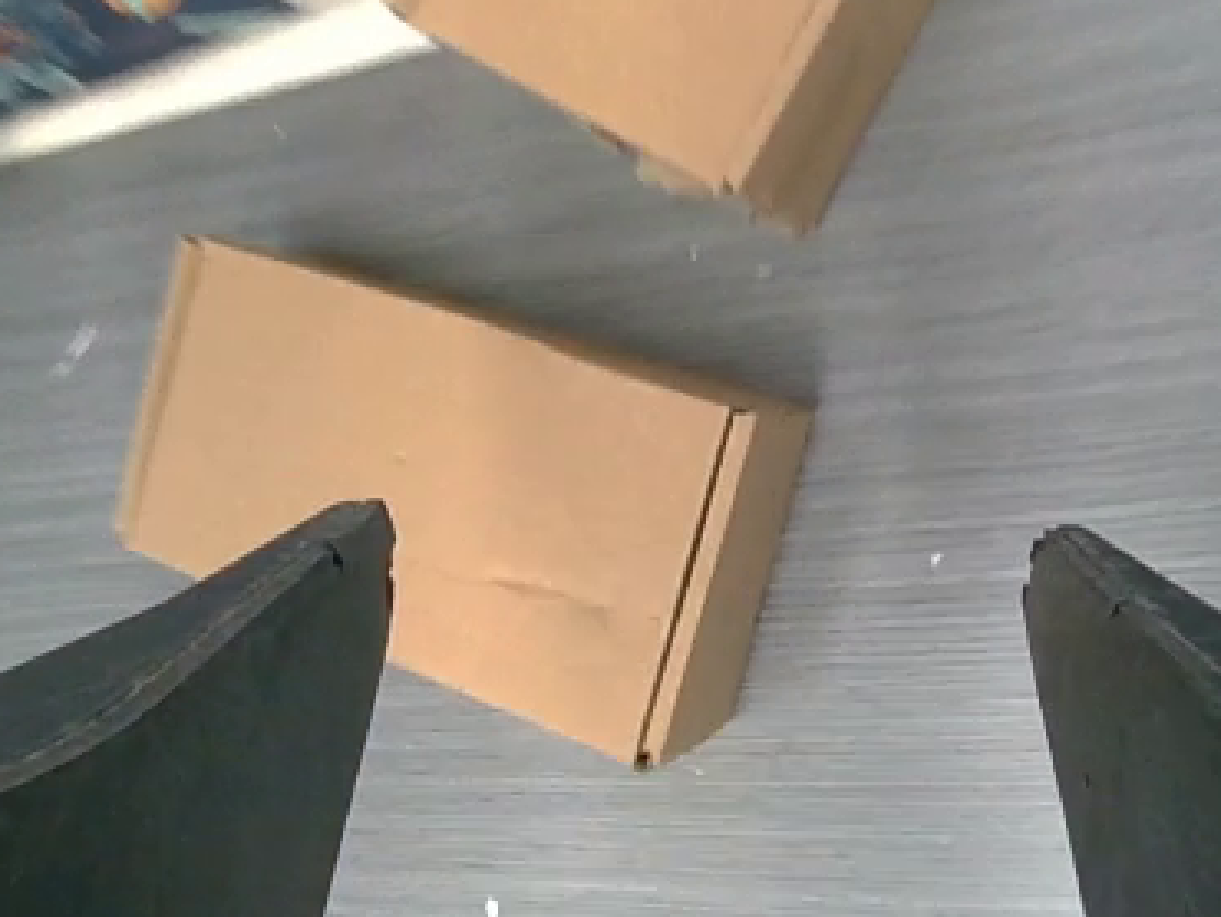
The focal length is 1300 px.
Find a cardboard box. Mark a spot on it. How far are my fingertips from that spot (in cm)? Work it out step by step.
Where the fingertips would meet: pixel (703, 547), depth ≈ 14.9 cm
Cardboard box: pixel (585, 506), depth ≈ 31.5 cm
Forward = object depth - fingertip depth = 31.5 - 14.9 = 16.6 cm
Right of the fingertips ≈ -3.2 cm
Down from the fingertips ≈ 1.0 cm
Distance = sqrt(forward^2 + right^2 + down^2) = sqrt(16.6^2 + (-3.2)^2 + 1.0^2) = 16.9 cm
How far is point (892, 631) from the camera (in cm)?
34.1
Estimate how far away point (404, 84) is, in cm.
39.9
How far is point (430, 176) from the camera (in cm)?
39.5
